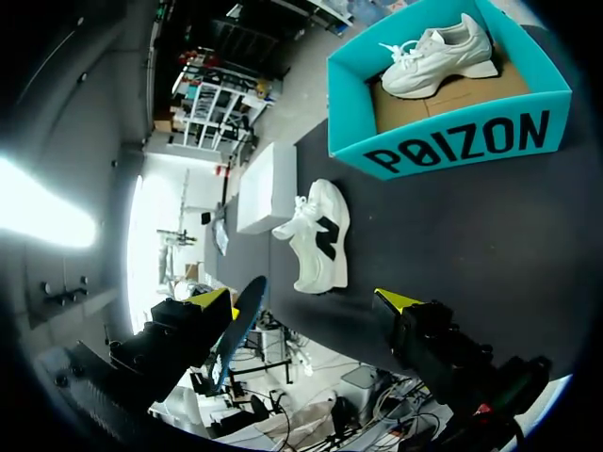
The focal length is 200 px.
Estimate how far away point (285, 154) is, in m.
0.688
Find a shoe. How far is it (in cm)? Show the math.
Location: (317, 230)
Opposite edges: (300, 197), (336, 286)
Apparent size = √((336 − 300)² + (286 − 197)²) = 96 px
Physical size ≈ 24.0 cm
Depth = focal length × physical size ÷ apparent size = 200 × 24.0 ÷ 96 = 50.0 cm
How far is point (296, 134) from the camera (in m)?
2.329
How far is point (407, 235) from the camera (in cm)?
34.9
